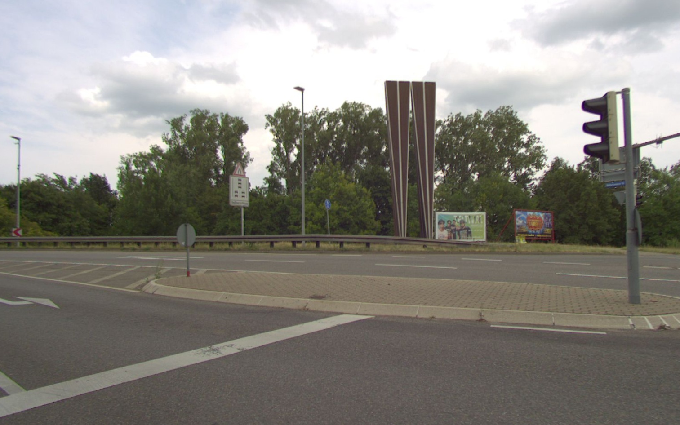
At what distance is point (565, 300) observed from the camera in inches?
287

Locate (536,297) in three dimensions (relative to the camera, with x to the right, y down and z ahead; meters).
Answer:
(3.42, 1.43, 7.62)

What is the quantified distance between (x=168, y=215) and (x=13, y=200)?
17237 millimetres

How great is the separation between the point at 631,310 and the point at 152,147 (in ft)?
278

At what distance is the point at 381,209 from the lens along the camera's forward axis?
7734 centimetres

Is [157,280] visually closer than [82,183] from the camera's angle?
Yes

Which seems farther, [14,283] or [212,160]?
[212,160]

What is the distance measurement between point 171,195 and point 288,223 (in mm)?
17371

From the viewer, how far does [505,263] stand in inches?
611

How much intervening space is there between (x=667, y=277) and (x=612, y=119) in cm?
675

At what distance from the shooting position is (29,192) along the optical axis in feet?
178

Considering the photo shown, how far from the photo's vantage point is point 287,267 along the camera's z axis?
15378 millimetres

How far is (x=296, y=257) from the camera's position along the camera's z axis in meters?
19.7

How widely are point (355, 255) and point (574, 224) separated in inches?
2285

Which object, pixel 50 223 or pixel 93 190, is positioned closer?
pixel 50 223

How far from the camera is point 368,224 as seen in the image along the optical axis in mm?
64057

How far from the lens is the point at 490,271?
13.3 meters

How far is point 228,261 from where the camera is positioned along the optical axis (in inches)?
724

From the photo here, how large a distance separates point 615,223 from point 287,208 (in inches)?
1973

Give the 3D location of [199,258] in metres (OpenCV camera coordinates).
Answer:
(-6.19, 2.01, 20.03)

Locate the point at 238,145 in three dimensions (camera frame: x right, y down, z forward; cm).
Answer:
(-1719, -1101, 7727)

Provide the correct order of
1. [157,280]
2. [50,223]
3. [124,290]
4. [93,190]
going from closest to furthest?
[124,290] < [157,280] < [50,223] < [93,190]

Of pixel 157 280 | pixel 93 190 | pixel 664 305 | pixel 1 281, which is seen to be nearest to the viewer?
pixel 664 305
